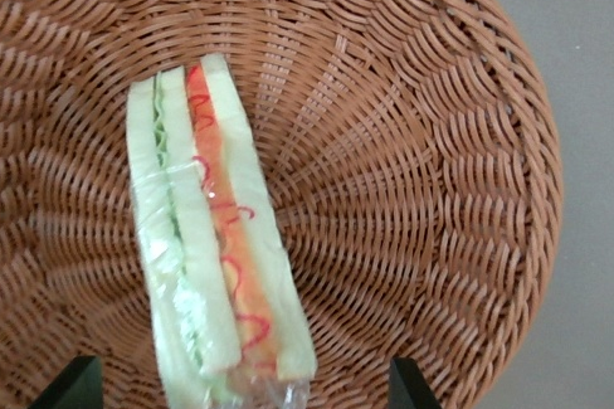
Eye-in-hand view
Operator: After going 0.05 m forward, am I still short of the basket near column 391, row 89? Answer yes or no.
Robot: Yes
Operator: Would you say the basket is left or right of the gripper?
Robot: Right
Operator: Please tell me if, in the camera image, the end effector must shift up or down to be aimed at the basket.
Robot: Up
